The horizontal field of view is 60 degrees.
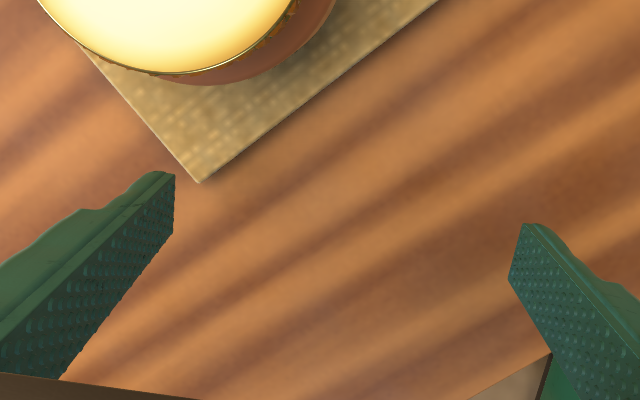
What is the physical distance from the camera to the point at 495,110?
24.0 centimetres

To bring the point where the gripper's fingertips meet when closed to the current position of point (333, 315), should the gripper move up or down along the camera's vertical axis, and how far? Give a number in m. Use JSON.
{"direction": "down", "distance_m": 0.047}

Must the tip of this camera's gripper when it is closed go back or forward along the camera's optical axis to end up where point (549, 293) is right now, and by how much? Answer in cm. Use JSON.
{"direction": "back", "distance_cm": 3.6}

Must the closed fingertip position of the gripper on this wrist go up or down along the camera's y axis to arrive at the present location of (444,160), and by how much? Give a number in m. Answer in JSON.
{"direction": "up", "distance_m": 0.028}

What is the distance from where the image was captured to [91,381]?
295 mm

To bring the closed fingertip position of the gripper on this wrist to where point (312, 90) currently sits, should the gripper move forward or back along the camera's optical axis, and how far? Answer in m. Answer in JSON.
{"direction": "forward", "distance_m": 0.022}

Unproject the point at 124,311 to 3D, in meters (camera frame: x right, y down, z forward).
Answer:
(-0.099, 0.057, 0.280)

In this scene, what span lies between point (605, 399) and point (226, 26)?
0.425ft

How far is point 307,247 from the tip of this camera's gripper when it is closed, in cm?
6.0

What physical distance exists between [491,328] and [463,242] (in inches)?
1.94

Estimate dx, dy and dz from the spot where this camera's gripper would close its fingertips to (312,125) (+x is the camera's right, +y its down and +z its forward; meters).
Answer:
(-0.013, -0.043, 0.038)

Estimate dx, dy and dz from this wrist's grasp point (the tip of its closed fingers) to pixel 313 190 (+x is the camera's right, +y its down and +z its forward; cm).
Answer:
(-1.2, -1.5, 4.7)

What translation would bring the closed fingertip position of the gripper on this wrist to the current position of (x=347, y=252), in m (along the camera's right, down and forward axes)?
(0.004, 0.015, 0.057)

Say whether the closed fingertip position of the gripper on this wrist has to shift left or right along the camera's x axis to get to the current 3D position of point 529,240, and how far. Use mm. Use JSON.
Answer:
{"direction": "right", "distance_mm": 64}

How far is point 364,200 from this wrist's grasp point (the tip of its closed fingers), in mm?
50

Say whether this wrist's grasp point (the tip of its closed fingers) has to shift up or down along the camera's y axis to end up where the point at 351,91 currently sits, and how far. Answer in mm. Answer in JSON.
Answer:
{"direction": "up", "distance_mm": 57}

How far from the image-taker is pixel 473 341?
0.28 metres

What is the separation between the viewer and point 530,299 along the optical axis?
0.19 m

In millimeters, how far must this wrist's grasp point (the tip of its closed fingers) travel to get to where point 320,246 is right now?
58

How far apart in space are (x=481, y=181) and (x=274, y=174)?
0.09 meters
